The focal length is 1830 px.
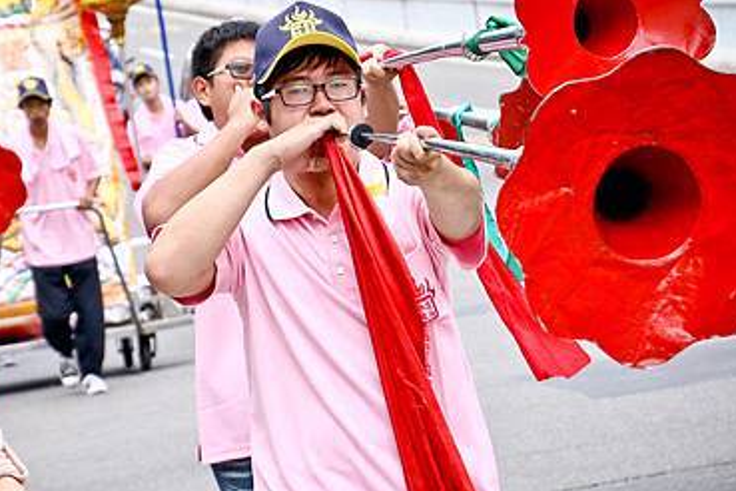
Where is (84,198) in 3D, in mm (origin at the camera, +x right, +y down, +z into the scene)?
(-1882, -312, 12104)

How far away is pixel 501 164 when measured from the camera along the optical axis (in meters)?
3.30

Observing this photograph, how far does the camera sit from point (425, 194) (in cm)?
379

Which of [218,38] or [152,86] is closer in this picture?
[218,38]

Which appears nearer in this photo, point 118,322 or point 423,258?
point 423,258

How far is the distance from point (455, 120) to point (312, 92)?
1.17m

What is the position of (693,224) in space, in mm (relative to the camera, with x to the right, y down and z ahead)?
(564, -36, 3205)

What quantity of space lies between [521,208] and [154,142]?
13648mm

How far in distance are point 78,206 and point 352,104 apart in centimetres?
830

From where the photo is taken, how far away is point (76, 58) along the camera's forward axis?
15468 mm

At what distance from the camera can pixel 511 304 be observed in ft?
15.3

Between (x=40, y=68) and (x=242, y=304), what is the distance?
1178cm

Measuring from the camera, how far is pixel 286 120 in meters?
3.94

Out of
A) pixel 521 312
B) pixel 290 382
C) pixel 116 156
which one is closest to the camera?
pixel 290 382

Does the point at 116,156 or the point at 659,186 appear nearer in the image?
the point at 659,186

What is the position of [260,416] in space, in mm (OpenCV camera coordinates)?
(-228, 362, 3878)

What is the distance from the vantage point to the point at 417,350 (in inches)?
147

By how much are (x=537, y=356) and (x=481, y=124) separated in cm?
62

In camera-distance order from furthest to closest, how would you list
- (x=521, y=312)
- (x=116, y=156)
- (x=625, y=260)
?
1. (x=116, y=156)
2. (x=521, y=312)
3. (x=625, y=260)

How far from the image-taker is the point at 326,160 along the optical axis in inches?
152

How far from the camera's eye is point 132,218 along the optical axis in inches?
836

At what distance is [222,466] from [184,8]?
4351 centimetres

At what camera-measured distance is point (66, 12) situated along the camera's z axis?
15.7m
